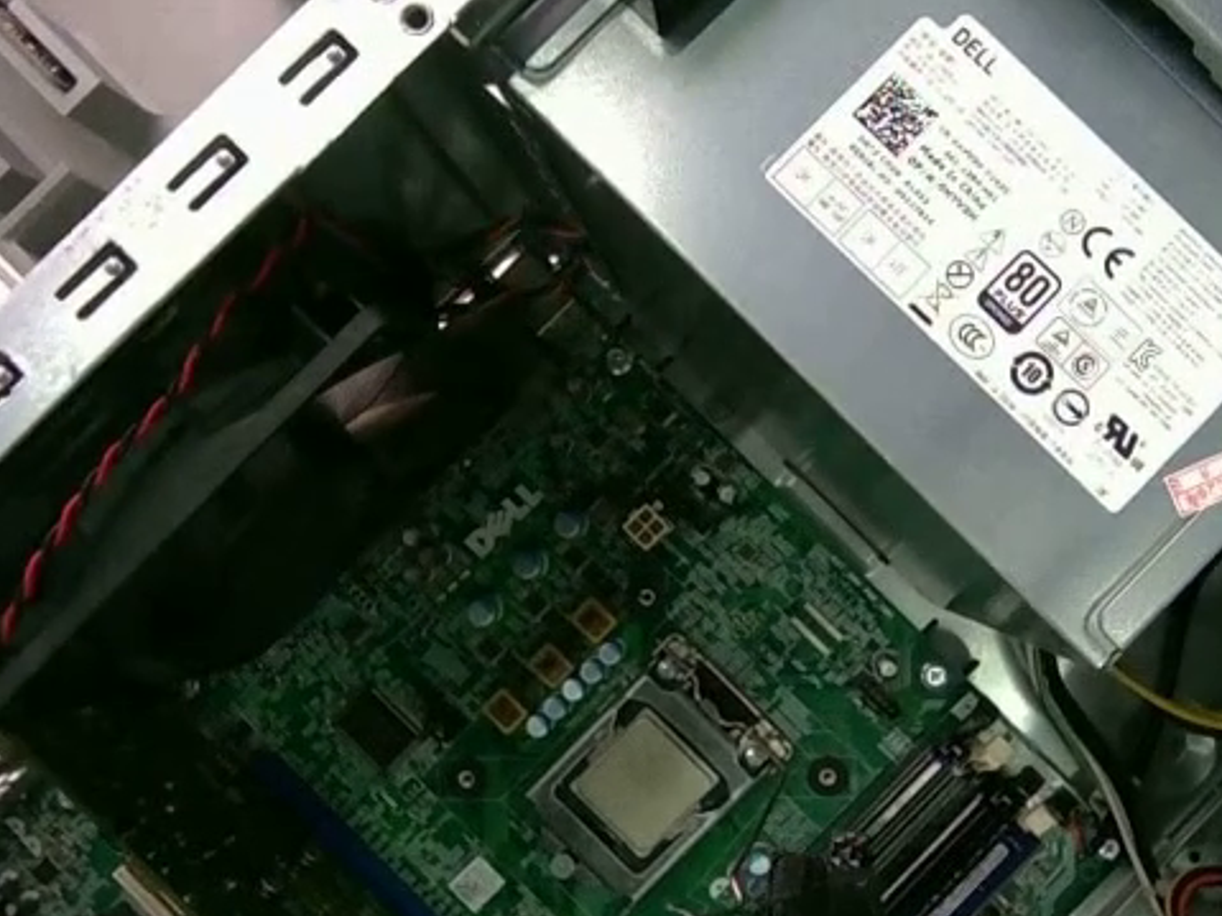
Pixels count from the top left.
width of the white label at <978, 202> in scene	4.2 centimeters
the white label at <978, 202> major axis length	7.7 centimeters
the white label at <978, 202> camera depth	16.1 centimeters
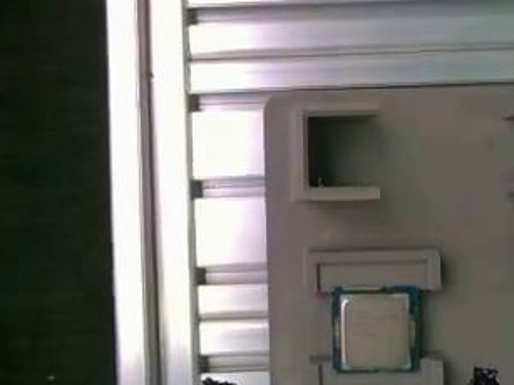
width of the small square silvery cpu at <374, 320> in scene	3.7 centimeters
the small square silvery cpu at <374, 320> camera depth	28.2 centimeters
